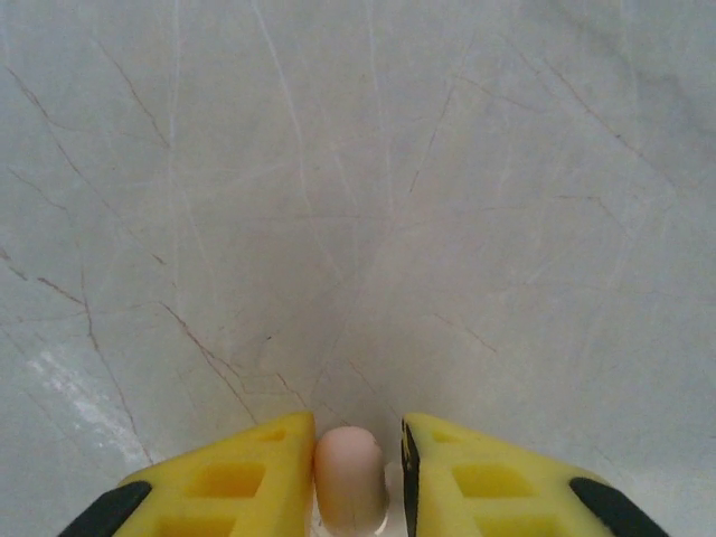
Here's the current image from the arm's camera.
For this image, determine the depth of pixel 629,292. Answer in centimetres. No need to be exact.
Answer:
10cm.
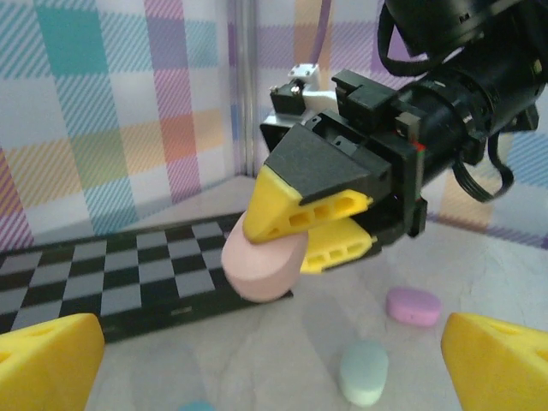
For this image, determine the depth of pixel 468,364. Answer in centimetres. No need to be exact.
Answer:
8cm.
